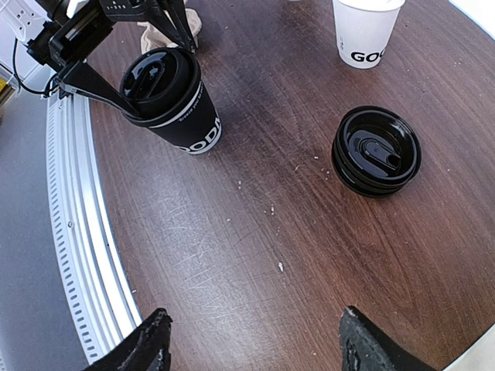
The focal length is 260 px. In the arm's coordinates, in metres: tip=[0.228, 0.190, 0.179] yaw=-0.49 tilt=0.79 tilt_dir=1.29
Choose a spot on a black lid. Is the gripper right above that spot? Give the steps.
Black lid: at (375, 150)
Going straight down, the gripper lands at: (289, 293)
Offset right in the picture ≈ 0.097 m
Offset up in the picture ≈ 0.132 m
Picture right, in the arm's axes = (cos(yaw), sin(yaw)) = (cos(-0.49), sin(-0.49)) = (0.882, -0.471)
Picture up, in the arm's axes = (-sin(yaw), cos(yaw)) = (0.471, 0.882)
Move = offset right · picture right + offset up · picture up = 0.097 · (0.882, -0.471) + 0.132 · (0.471, 0.882) = (0.148, 0.071) m
Goal = tip + move = (0.228, 0.190) + (0.148, 0.071) = (0.376, 0.261) m
Distance to move = √(0.148² + 0.071²) = 0.164 m
Lined up (within 0.02 m)? 0.164 ≥ 0.02, so no
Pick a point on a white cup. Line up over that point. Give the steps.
White cup: at (365, 22)
Going straight down, the gripper lands at: (289, 293)
Offset right in the picture ≈ 0.111 m
Offset up in the picture ≈ 0.260 m
Picture right, in the arm's axes = (cos(yaw), sin(yaw)) = (cos(-0.49), sin(-0.49)) = (0.882, -0.471)
Picture up, in the arm's axes = (-sin(yaw), cos(yaw)) = (0.471, 0.882)
Move = offset right · picture right + offset up · picture up = 0.111 · (0.882, -0.471) + 0.260 · (0.471, 0.882) = (0.220, 0.177) m
Goal = tip + move = (0.228, 0.190) + (0.220, 0.177) = (0.448, 0.367) m
Distance to move = √(0.220² + 0.177²) = 0.282 m
Lined up to begin with (within 0.02 m)? 0.282 ≥ 0.02, so no
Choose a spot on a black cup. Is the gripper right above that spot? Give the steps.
Black cup: at (162, 84)
Going straight down, the gripper lands at: (289, 293)
Offset right in the picture ≈ -0.092 m
Offset up in the picture ≈ 0.179 m
Picture right, in the arm's axes = (cos(yaw), sin(yaw)) = (cos(-0.49), sin(-0.49)) = (0.882, -0.471)
Picture up, in the arm's axes = (-sin(yaw), cos(yaw)) = (0.471, 0.882)
Move = offset right · picture right + offset up · picture up = -0.092 · (0.882, -0.471) + 0.179 · (0.471, 0.882) = (0.003, 0.201) m
Goal = tip + move = (0.228, 0.190) + (0.003, 0.201) = (0.231, 0.391) m
Distance to move = √(0.003² + 0.201²) = 0.201 m
Lined up (within 0.02 m)? 0.201 ≥ 0.02, so no
